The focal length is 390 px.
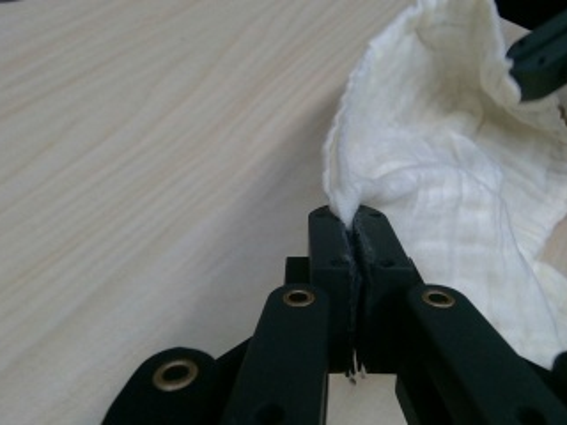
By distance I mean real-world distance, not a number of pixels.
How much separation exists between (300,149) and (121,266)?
10.8 cm

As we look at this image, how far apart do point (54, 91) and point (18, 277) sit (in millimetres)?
115

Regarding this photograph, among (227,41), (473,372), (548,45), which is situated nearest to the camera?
(473,372)

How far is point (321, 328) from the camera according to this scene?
6.3cm

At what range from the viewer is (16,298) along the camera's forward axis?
16.2 cm

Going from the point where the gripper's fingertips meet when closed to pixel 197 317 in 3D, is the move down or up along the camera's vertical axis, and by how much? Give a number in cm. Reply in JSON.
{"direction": "down", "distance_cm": 3.6}

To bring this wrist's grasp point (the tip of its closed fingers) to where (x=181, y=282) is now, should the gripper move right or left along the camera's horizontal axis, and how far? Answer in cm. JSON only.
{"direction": "left", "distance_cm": 6.1}

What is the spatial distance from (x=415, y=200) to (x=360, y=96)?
2.08 inches

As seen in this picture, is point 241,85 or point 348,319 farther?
point 241,85

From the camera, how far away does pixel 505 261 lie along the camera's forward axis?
13.1 centimetres

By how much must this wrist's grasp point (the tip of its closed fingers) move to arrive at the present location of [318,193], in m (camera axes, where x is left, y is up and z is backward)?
(-0.001, 0.017, -0.088)

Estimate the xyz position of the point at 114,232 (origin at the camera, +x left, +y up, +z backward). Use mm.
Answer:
(77, -9, -181)

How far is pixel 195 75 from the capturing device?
0.800 feet

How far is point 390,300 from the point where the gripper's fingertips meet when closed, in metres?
0.04

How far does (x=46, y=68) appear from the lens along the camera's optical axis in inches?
9.32

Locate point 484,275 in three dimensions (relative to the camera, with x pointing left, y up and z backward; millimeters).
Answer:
(-71, -22, -130)

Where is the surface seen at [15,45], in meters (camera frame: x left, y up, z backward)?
(0.163, 0.102, -0.246)

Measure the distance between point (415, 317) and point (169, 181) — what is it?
15.9 cm

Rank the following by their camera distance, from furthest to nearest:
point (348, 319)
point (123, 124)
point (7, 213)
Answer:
point (123, 124) > point (7, 213) > point (348, 319)

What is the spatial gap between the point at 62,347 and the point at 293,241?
0.10 metres

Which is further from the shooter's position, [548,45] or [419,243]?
[548,45]

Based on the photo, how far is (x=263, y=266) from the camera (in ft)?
0.58

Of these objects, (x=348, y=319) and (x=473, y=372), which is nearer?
(x=473, y=372)

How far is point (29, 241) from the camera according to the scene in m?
0.18

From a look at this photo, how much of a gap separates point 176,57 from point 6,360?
0.618ft

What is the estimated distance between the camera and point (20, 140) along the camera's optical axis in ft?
0.68

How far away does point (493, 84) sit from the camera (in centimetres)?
16.5
